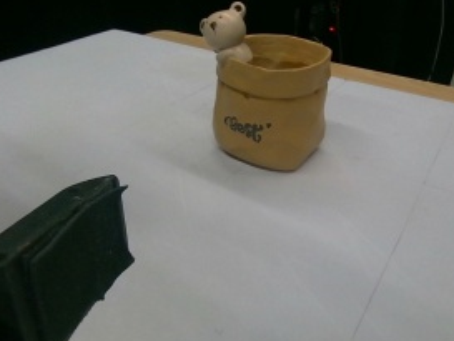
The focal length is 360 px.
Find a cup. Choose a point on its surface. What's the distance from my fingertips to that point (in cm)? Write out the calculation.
Where the fingertips would meet: pixel (300, 198), depth ≈ 11.2 cm
Cup: pixel (273, 103), depth ≈ 22.8 cm
Ahead = object depth - fingertip depth = 22.8 - 11.2 = 11.6 cm
Right of the fingertips ≈ -0.8 cm
Down from the fingertips ≈ -5.3 cm
Distance = √(ahead² + right² + down²) = √(11.6² + (-0.8)² + (-5.3)²) = 12.8 cm
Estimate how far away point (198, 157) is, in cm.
27.9
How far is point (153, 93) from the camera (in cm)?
37.2
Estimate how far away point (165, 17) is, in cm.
145.9
